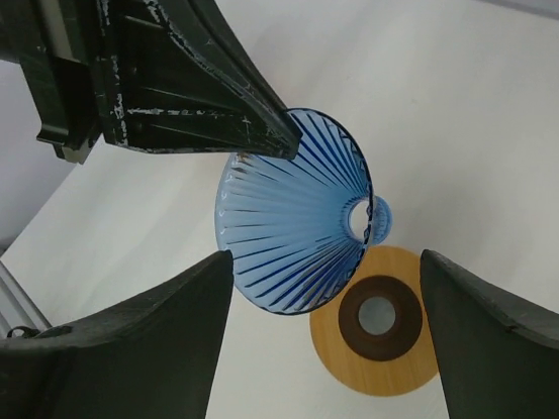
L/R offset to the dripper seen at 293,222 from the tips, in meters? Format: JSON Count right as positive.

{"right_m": -0.018}

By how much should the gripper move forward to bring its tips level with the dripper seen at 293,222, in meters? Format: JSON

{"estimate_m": 0.052}

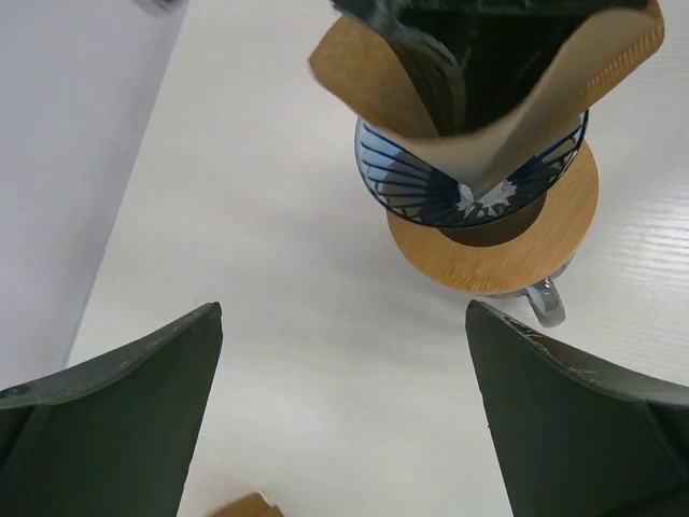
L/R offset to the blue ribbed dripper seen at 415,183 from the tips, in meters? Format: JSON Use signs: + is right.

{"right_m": 0.033}

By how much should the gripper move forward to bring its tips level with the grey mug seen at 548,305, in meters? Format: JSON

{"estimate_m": 0.060}

